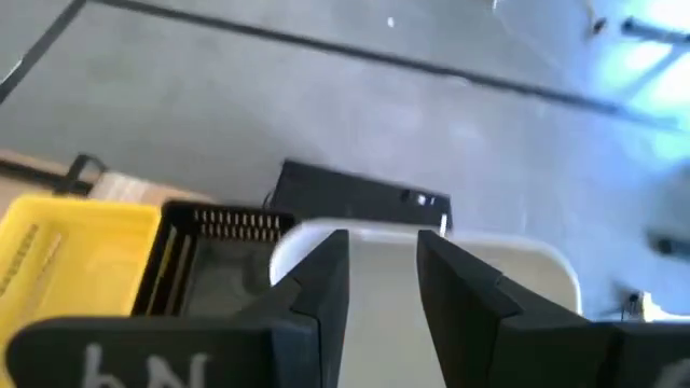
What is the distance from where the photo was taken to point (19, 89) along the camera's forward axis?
149.8 cm

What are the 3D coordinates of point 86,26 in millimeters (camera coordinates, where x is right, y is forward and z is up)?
(-1251, 1688, 817)

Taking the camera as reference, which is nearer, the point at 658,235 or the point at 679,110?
the point at 658,235

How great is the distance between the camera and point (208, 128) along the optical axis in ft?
4.980

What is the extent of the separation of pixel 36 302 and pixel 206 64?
5.287 feet

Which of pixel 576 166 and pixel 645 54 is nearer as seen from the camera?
pixel 576 166

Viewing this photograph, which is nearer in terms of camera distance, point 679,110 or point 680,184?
point 680,184

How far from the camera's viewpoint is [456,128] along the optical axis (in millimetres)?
1668

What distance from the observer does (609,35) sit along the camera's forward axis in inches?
83.35

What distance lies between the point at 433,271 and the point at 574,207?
5.765 ft

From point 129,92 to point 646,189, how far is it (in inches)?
94.82

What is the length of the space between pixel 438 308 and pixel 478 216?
1492 millimetres

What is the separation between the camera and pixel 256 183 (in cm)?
142.9

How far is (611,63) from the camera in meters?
2.020

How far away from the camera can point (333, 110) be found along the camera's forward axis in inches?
64.46

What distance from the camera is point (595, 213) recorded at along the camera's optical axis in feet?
5.012

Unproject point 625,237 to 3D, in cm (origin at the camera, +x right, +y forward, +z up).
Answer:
(121.9, 149.1, -19.0)
